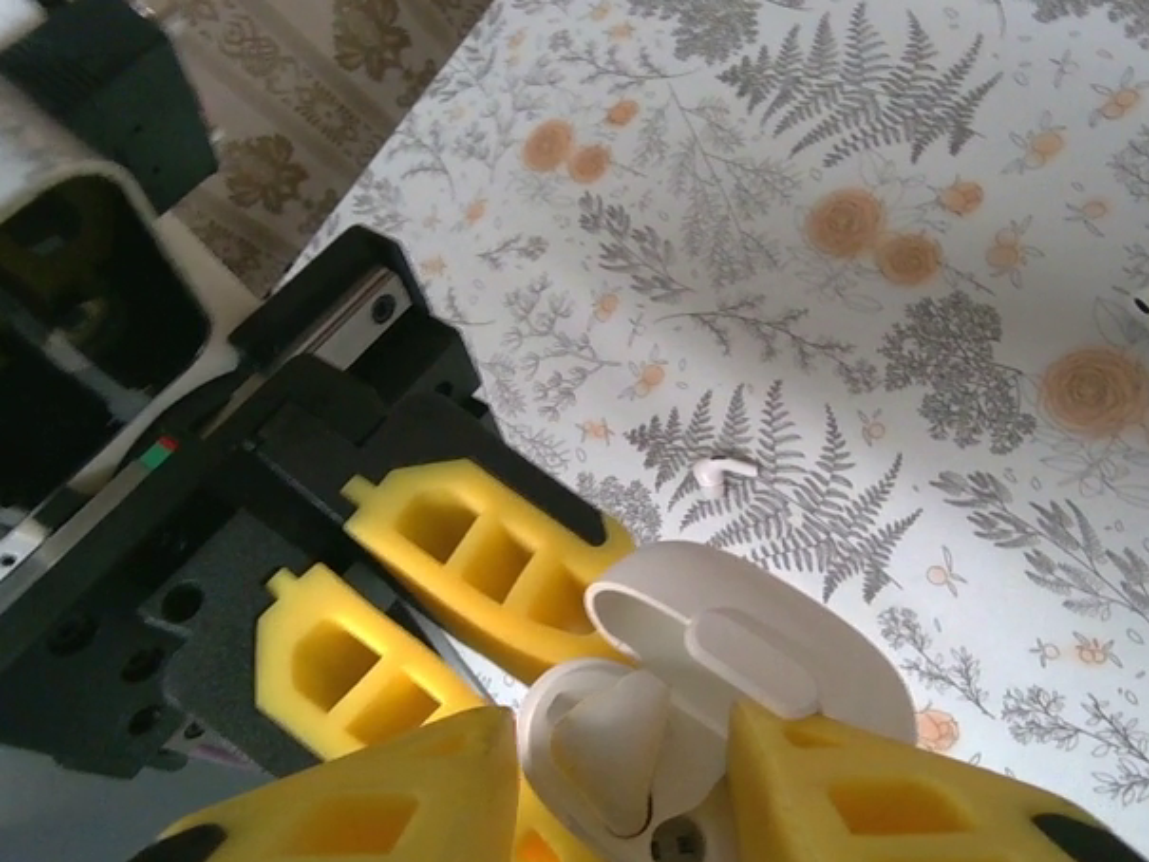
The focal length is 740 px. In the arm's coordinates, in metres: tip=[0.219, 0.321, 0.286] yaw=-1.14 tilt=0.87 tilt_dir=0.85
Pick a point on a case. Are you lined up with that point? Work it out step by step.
Case: at (713, 838)
Spot straight below the gripper: (622, 737)
Error right in the image: about 0.011 m
Error up in the image: about -0.012 m
Image right, in the arm's axes = (cos(yaw), sin(yaw)) = (cos(-1.14), sin(-1.14)) = (0.418, -0.909)
Image up, in the arm's axes = (-sin(yaw), cos(yaw)) = (0.909, 0.418)
Move = error right * image right + error up * image up = 0.011 * (0.418, -0.909) + (-0.012) * (0.909, 0.418) = (-0.006, -0.015) m
Target = tip + move = (0.219, 0.321) + (-0.006, -0.015) = (0.213, 0.306) m
Length of the move = sqrt((-0.006)^2 + (-0.015)^2) = 0.016 m
Lined up (within 0.02 m)? 0.016 < 0.02, so yes
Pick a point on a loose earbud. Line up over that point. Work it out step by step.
Loose earbud: at (724, 468)
Spot straight below the gripper: (622, 737)
Error right in the image: about -0.060 m, ignoring height (the point only appears right of the landing spot because of the viewpoint)
Error up in the image: about 0.118 m
Image right, in the arm's axes = (cos(yaw), sin(yaw)) = (cos(-1.14), sin(-1.14)) = (0.418, -0.909)
Image up, in the arm's axes = (-sin(yaw), cos(yaw)) = (0.909, 0.418)
Move = error right * image right + error up * image up = -0.060 * (0.418, -0.909) + 0.118 * (0.909, 0.418) = (0.082, 0.104) m
Target = tip + move = (0.219, 0.321) + (0.082, 0.104) = (0.301, 0.425) m
Length of the move = sqrt(0.082^2 + 0.104^2) = 0.132 m
Lined up to begin with (within 0.02 m)? 0.132 >= 0.02, so no
